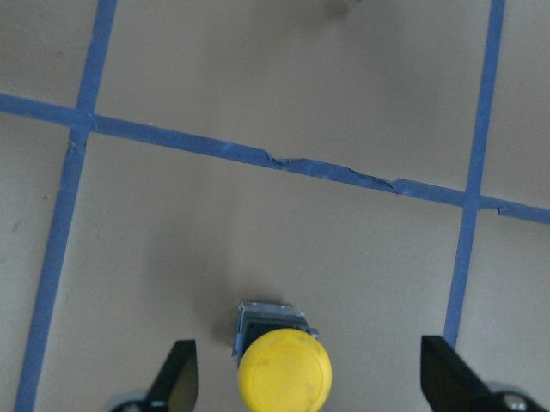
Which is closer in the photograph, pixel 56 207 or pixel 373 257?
pixel 56 207

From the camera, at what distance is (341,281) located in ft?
0.786

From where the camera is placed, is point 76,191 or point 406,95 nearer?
point 76,191

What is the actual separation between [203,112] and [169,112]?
19 millimetres

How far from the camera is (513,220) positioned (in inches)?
10.08

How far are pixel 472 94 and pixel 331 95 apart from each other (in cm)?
9.2

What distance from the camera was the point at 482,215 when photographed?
0.253 metres

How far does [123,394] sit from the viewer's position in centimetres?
22.1

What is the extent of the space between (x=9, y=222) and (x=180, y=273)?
0.095 metres

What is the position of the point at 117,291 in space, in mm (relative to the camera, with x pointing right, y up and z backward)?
(-88, -47, -222)

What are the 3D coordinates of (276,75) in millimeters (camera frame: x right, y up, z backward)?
(0, 77, -236)

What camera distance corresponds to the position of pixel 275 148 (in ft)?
0.772

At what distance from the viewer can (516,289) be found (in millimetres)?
255

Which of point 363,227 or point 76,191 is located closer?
point 76,191

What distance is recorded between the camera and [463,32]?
9.97 inches

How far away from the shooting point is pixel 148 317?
22.4 cm

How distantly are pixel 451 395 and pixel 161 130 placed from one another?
0.187m

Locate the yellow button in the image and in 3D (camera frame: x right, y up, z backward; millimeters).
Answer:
(284, 371), at (3, -67, -162)
